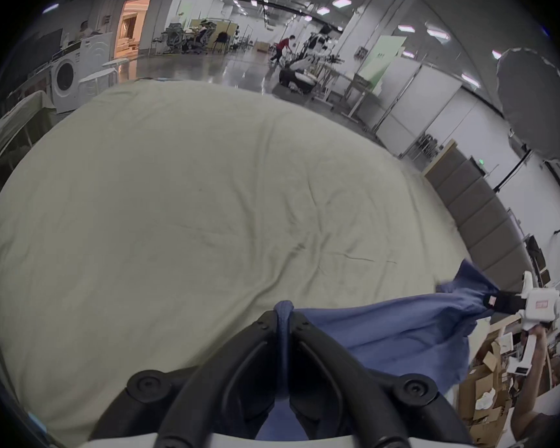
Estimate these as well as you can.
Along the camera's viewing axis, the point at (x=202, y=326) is 17 cm out.
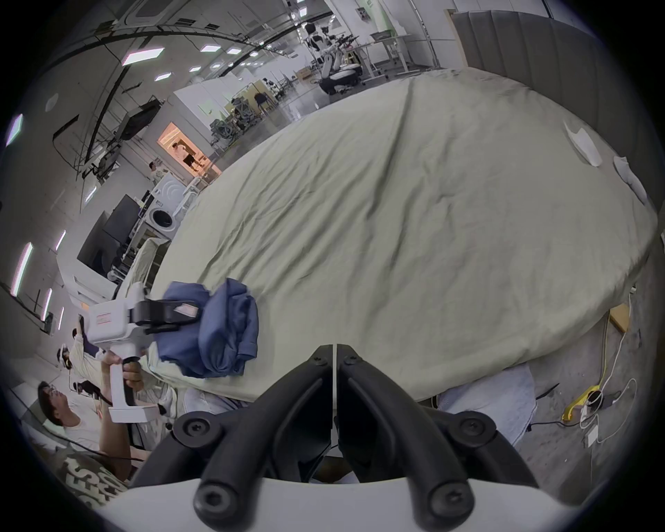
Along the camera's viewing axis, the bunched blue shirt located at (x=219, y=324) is 24 cm out.
